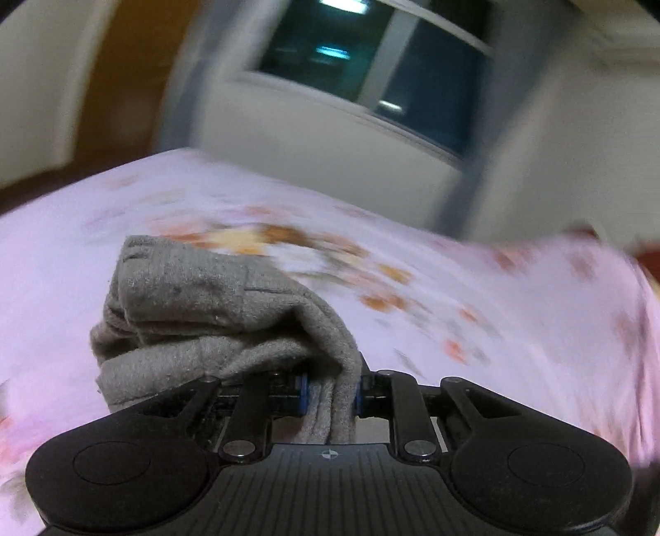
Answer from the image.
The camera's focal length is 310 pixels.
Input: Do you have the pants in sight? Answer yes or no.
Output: yes
